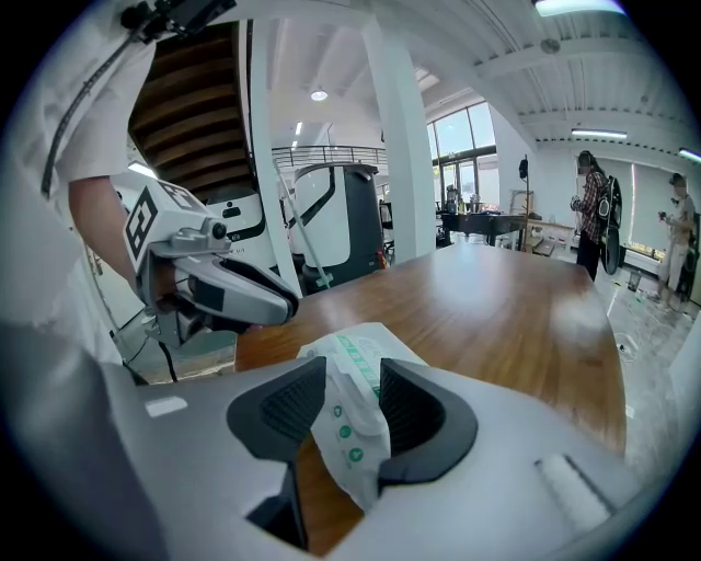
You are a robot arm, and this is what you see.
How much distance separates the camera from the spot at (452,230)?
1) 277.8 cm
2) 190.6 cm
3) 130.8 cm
3
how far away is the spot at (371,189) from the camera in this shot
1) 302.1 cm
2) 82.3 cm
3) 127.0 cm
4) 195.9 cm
3
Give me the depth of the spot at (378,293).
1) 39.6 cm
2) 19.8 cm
1
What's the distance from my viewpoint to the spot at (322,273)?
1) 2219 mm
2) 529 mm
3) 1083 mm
3
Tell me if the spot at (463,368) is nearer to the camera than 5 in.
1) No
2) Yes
1
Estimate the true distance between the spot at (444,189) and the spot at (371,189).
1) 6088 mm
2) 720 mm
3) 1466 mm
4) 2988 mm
1
